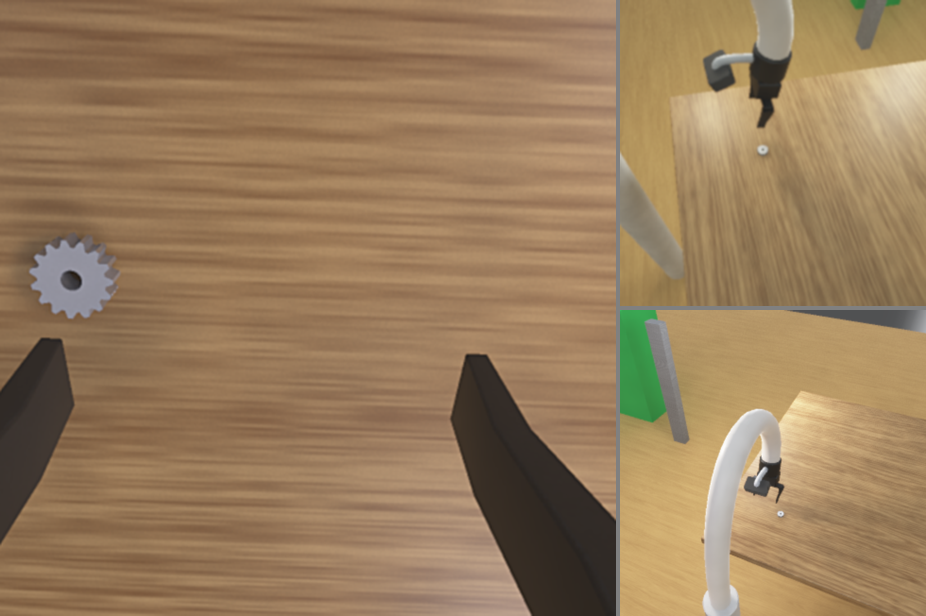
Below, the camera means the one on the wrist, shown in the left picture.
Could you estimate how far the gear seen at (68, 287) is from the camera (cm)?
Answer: 16.8
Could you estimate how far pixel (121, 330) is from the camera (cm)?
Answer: 18.0
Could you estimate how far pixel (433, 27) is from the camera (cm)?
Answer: 15.3
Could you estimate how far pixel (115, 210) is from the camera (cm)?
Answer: 16.7
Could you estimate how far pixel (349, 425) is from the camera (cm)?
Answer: 19.5
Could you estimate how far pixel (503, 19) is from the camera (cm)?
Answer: 15.3
